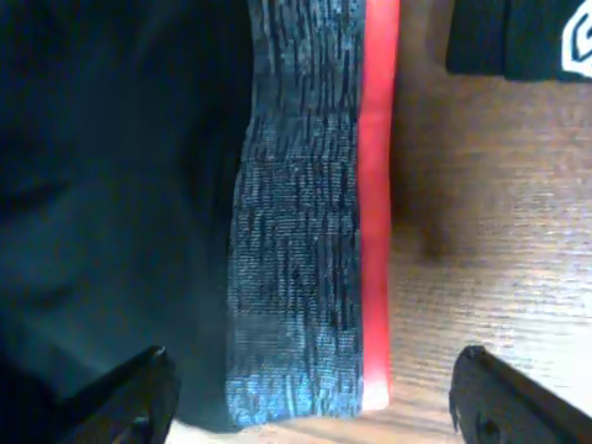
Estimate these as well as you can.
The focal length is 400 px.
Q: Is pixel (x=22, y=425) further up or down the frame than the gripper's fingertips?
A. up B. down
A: B. down
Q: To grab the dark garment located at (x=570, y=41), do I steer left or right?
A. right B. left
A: A. right
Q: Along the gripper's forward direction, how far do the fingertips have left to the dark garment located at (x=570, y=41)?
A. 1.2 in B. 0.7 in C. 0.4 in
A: A. 1.2 in
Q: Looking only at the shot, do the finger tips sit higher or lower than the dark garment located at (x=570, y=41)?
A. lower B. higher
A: A. lower
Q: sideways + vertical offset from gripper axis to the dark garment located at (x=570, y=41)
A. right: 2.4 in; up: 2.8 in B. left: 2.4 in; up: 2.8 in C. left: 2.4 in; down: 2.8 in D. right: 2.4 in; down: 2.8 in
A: A. right: 2.4 in; up: 2.8 in
